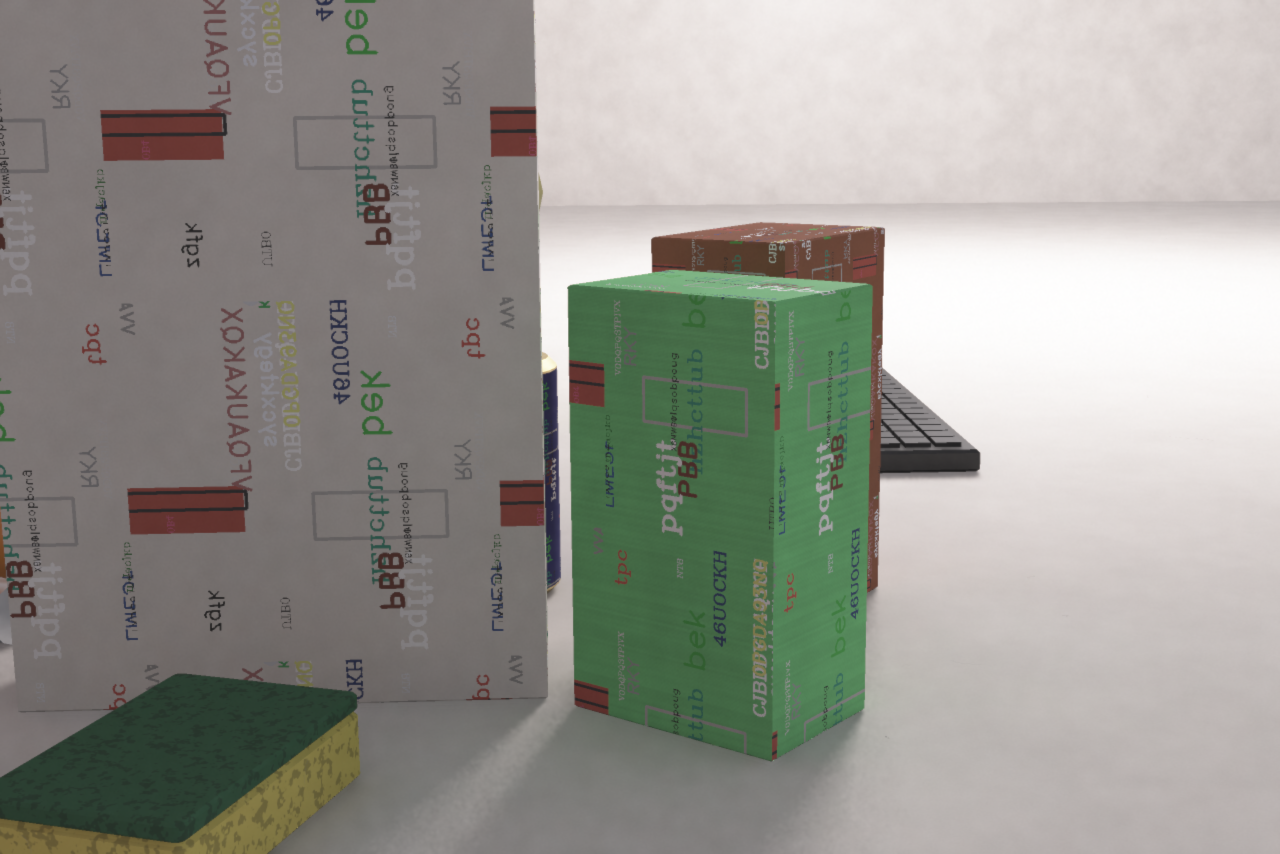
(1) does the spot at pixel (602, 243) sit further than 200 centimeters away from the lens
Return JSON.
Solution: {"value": true}
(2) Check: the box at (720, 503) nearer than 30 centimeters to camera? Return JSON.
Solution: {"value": false}
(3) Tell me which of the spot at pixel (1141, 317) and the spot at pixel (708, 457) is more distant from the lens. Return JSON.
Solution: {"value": "spot at pixel (1141, 317)"}
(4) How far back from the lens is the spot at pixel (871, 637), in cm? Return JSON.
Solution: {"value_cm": 70.7}
